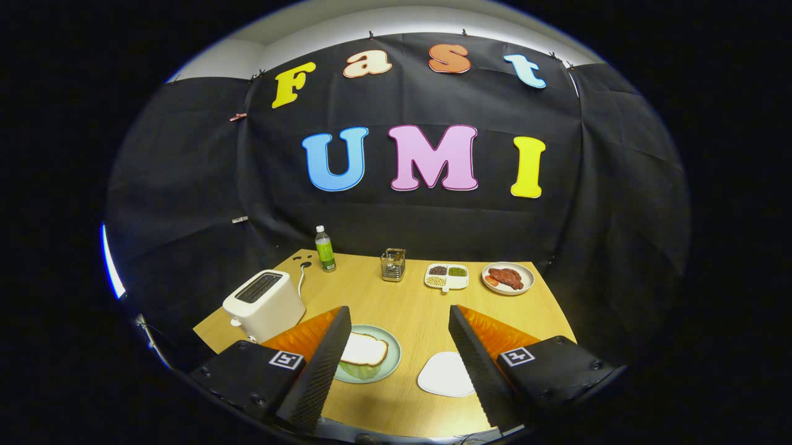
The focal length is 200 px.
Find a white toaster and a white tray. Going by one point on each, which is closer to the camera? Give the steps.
White toaster: pixel (265, 308), depth ≈ 35.5 cm
White tray: pixel (455, 282), depth ≈ 65.0 cm
Comparison: 35.5 < 65.0
Answer: white toaster
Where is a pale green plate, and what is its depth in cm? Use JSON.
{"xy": [380, 371], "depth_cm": 33.2}
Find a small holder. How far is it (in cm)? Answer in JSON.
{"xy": [394, 257], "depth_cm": 72.1}
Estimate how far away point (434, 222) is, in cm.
82.7
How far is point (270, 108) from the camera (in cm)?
71.7
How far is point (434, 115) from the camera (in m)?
0.654
